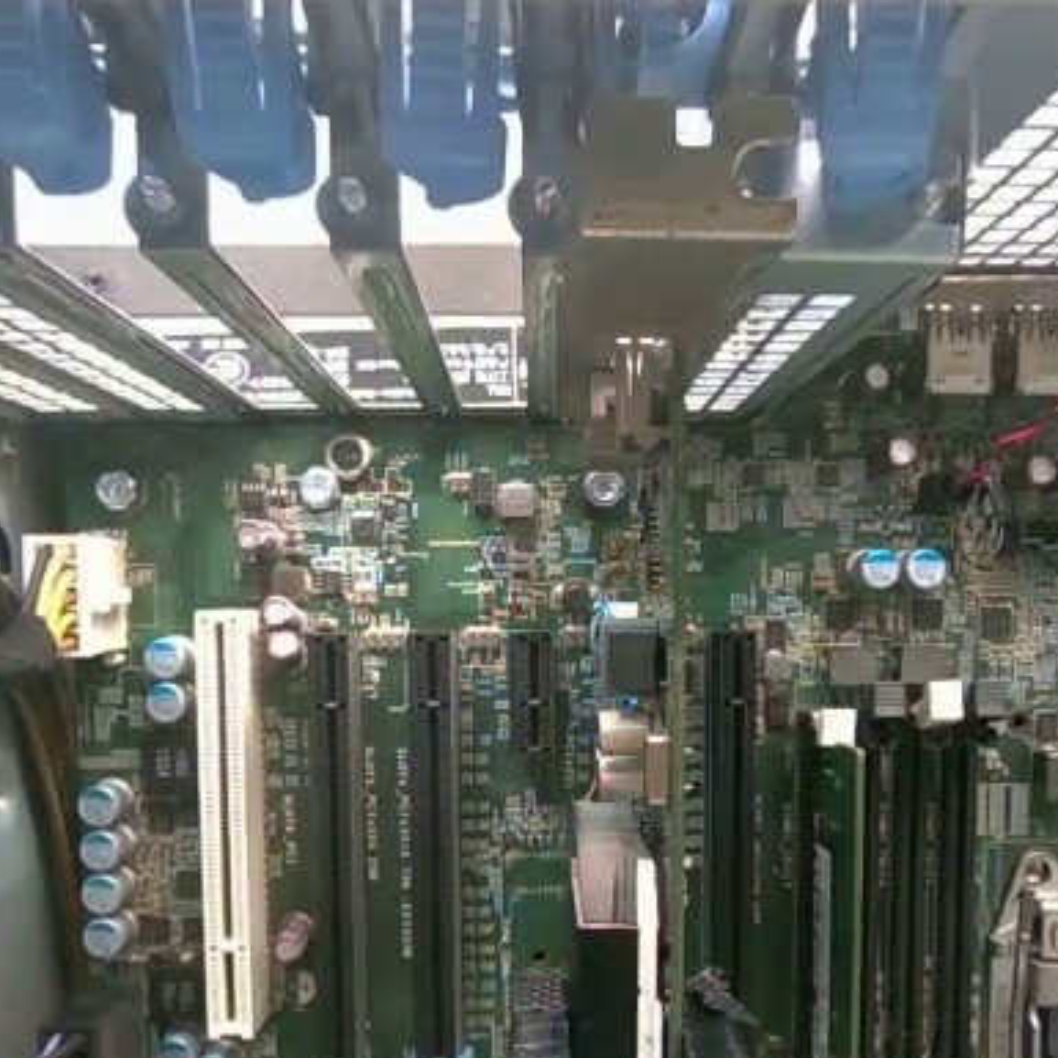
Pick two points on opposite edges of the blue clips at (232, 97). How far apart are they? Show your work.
Physical size: about 1.2 cm
Edges: (173, 110), (300, 84)
Size in the image = sqrt((300 - 173)^2 + (110 - 84)^2) = 130 px
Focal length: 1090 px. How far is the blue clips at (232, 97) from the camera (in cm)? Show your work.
Depth = focal length * physical size / size in the image = 1090 * 1.2 / 130 = 10.1 cm
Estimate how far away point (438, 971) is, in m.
0.23
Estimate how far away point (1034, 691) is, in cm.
23.0
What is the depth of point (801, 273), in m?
0.12
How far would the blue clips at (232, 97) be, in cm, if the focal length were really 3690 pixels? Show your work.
Depth = focal length * physical size / size in the image = 3690 * 1.2 / 130 = 34.1 cm
